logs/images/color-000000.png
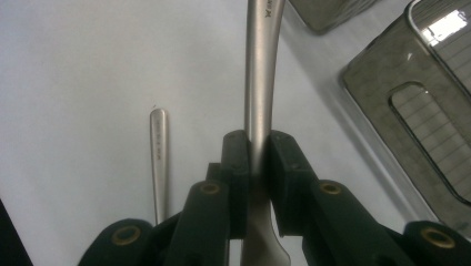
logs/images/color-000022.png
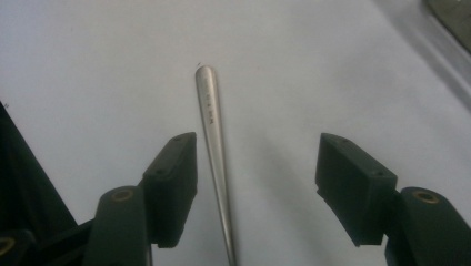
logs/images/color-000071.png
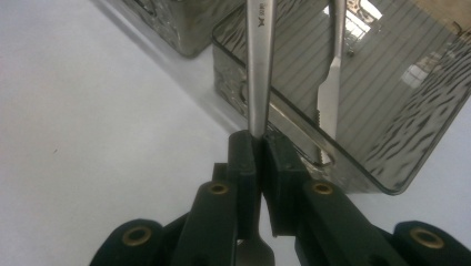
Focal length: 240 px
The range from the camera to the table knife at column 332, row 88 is 24 cm.
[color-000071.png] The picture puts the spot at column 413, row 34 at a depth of 26 cm.
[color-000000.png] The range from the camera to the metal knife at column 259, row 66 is 9 cm.
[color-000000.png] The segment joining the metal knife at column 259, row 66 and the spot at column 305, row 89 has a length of 12 cm.
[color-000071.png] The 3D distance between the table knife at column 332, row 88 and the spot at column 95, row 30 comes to 24 cm.
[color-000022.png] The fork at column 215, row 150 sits 15 cm from the camera.
